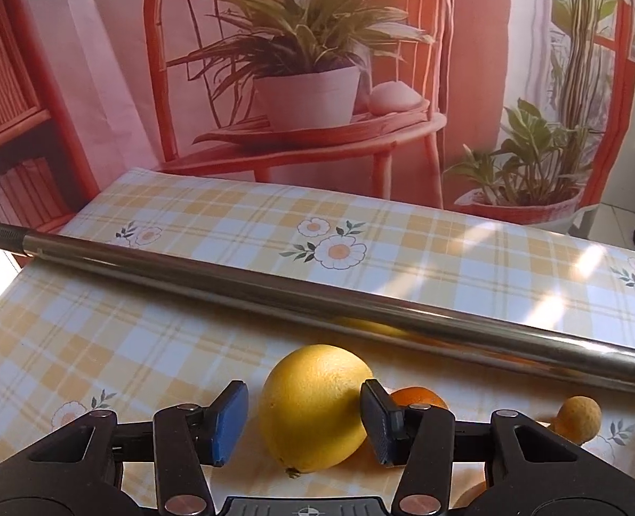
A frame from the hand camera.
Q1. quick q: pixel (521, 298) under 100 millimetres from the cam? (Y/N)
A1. N

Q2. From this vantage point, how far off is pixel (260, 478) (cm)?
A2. Its depth is about 17.9 centimetres.

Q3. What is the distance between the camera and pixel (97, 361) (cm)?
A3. The depth is 24.4 centimetres.

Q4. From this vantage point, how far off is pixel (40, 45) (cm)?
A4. Roughly 34.9 centimetres from the viewpoint.

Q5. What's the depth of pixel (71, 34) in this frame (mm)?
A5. About 359 millimetres.

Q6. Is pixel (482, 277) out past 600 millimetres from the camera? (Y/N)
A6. N

